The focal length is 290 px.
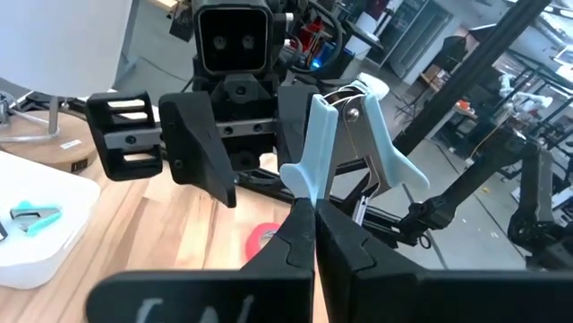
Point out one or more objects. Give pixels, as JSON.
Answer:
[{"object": "light-blue staple remover", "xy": [345, 135]}]

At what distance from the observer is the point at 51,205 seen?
42.8cm

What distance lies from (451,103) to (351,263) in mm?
616

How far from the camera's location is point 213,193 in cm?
15.5

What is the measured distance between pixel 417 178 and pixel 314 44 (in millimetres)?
4339

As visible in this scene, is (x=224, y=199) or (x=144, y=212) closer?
(x=224, y=199)

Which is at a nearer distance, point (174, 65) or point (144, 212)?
point (144, 212)

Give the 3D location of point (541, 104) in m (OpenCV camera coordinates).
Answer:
(4.077, -0.966, 4.631)

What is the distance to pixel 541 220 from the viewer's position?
0.52 m

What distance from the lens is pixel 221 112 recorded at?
0.20 metres

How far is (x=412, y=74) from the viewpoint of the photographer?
575.0cm

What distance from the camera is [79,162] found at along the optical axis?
50.8cm

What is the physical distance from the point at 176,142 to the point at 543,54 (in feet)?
20.28

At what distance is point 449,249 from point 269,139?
312.5 cm

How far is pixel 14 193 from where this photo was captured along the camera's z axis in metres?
0.42

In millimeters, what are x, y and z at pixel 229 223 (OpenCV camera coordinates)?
(-124, 124, 607)

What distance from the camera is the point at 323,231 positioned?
0.09 m

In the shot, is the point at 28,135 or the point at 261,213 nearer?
the point at 28,135
